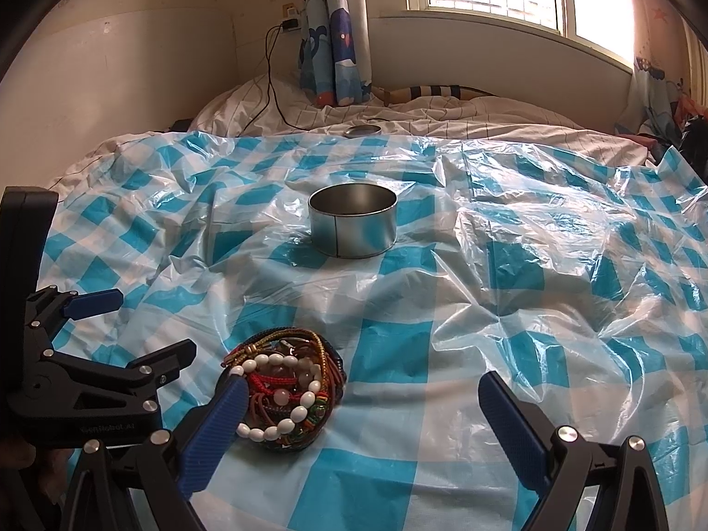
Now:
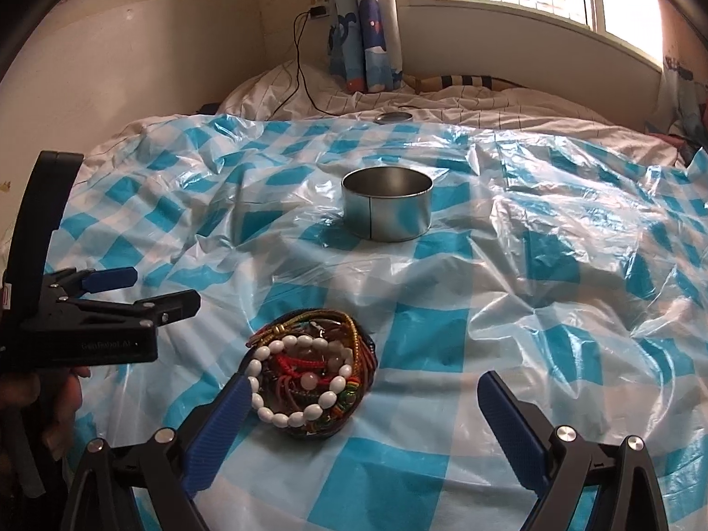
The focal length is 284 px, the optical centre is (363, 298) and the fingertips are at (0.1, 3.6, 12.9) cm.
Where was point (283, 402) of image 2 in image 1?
[258, 418]
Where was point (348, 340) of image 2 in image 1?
[316, 357]
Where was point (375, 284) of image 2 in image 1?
[341, 301]
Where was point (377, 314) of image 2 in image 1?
[344, 331]
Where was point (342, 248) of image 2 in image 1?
[309, 267]
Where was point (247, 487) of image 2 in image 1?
[229, 499]
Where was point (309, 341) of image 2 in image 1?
[280, 358]
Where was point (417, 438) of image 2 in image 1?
[386, 447]
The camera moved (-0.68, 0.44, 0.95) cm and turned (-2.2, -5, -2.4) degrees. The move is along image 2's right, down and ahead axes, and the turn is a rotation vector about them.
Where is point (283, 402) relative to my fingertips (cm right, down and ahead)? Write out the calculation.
In image 1: (258, 418)
Lens distortion: too large to triangulate
Estimated depth ≈ 14.4 cm
Right of the camera ≈ -4.4 cm
Down from the camera ≈ 5.7 cm
Offset = (right, down, depth) - fingertips = (-4.4, 5.7, 14.4) - (0.1, 3.6, 12.9) = (-4.5, 2.1, 1.5) cm
Between the fingers? no
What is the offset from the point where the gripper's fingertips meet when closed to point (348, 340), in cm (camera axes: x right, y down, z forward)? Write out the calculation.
In image 1: (316, 357)
Lens distortion: small
With the camera's turn undone = (316, 357) rotated by (2.2, 5, 2.4) degrees = (339, 344)
Parallax in x = 339 - 348 = -9 px, too small to triangulate
Estimated depth ≈ 17.1 cm
Right of the camera = (x - centre x) · depth / focal length = (348 - 363) · 17.1 / 284 = -0.9 cm
Down from the camera = (y - centre y) · depth / focal length = (340 - 298) · 17.1 / 284 = 2.5 cm
Offset = (right, down, depth) - fingertips = (-0.9, 2.5, 17.1) - (0.1, 3.6, 12.9) = (-1.0, -1.1, 4.2) cm
Between the fingers? no
